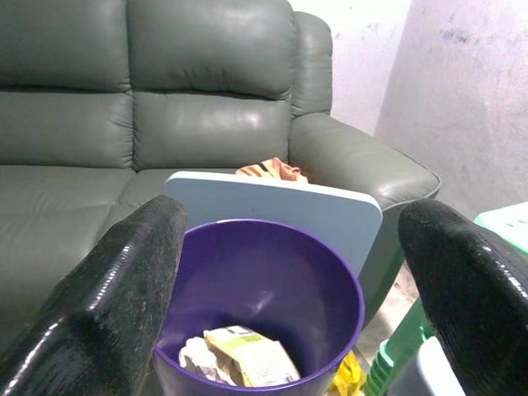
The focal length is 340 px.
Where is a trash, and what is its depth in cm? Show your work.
Location: (246, 359)
Opposite edges: (185, 345), (295, 367)
Size in the image = sqrt((295 - 185)^2 + (367 - 345)^2) = 112 px
Real size: about 19.1 cm
Distance from the camera = focal length * real size / size in the image = 340 * 19.1 / 112 = 58.0 cm
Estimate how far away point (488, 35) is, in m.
0.994
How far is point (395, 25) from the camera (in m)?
1.345
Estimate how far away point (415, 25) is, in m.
1.288
